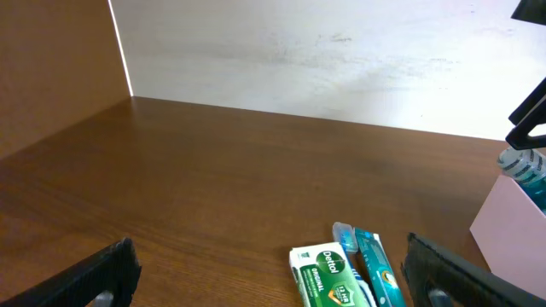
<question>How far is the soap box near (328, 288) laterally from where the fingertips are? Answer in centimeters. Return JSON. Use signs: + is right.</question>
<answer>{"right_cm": 4.8}</answer>
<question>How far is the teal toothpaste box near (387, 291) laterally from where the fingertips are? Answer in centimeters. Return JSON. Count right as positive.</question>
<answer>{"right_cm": 10.3}</answer>
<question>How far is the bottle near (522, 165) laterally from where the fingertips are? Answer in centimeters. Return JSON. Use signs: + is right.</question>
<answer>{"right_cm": 23.6}</answer>
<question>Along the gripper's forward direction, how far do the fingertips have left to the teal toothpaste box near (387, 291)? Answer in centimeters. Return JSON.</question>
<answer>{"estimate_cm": 9.8}</answer>
